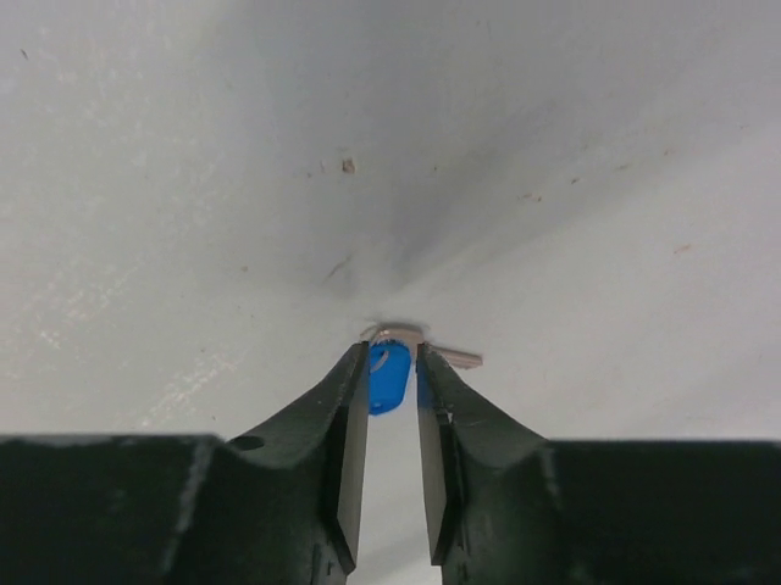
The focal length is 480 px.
### How far does the blue-tagged key at x=388, y=356 sit to either side of the jaws?
0.2 cm left

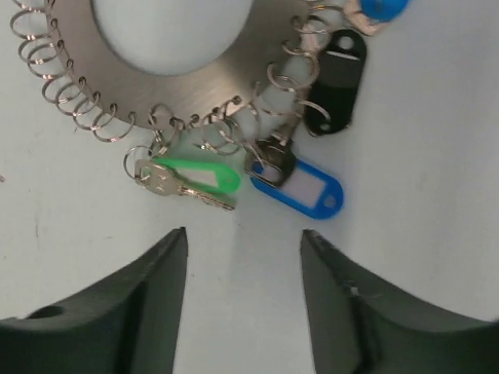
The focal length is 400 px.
### How far does the green-tagged key at x=214, y=177 sit to either side of the jaws?
1.6 cm left

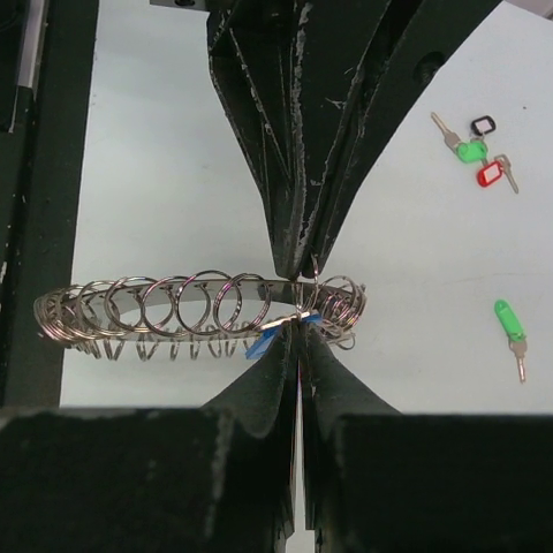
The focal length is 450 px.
### How far does the coil at x=104, y=328 sit to either side of the jaws?
7.5 cm left

